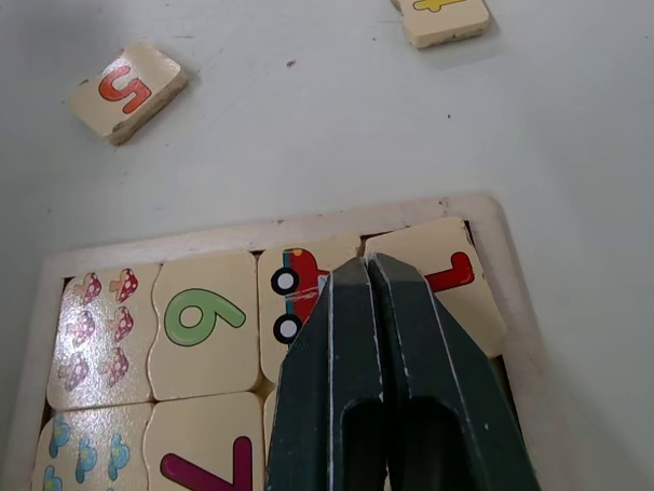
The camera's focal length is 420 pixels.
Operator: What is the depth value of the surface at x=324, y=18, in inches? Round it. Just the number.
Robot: 6
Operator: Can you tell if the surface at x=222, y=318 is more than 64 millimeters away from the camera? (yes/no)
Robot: yes
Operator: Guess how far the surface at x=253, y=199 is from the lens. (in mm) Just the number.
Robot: 121
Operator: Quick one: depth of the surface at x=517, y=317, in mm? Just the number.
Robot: 97
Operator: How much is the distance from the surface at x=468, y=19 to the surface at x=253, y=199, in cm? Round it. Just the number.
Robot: 9
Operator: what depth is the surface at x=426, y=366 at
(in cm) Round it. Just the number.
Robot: 6
